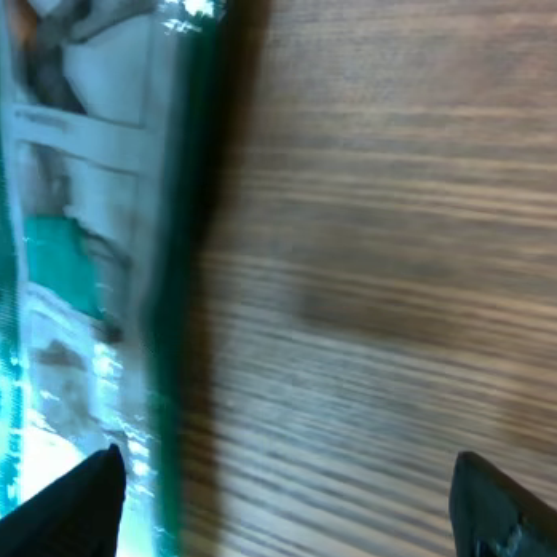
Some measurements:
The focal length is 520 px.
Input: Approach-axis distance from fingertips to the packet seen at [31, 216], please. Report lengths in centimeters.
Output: 5.8 centimeters
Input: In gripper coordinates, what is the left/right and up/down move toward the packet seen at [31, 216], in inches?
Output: 2.6 inches to the left; 1.2 inches up
